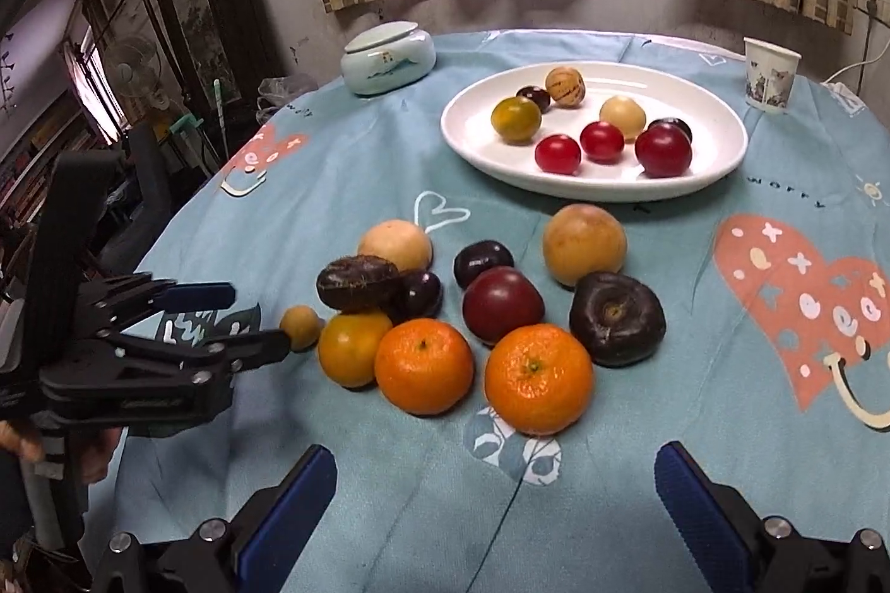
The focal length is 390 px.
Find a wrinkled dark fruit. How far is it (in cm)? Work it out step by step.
Location: (617, 319)
Endpoints: (570, 309), (665, 333)
Size in pixels = sqrt((665 - 570)^2 + (333 - 309)^2) = 98 px
Actual size: about 4.6 cm
Distance from the camera = focal length * actual size / size in pixels = 390 * 4.6 / 98 = 18.3 cm
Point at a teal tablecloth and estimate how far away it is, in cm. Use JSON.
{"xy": [724, 474], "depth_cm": 14.3}
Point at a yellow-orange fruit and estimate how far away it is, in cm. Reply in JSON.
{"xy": [355, 349], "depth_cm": 17.5}
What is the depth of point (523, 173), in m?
0.217
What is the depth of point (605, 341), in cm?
17.0
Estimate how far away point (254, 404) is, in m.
0.195
